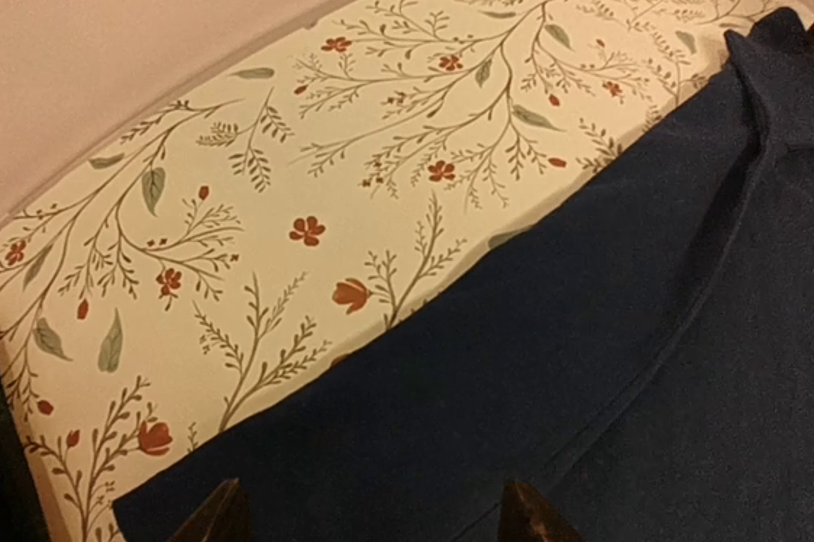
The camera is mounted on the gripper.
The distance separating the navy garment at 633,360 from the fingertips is 14.7 centimeters.
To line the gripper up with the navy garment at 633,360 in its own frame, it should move 11.1 centimeters to the right and 3.5 centimeters down.
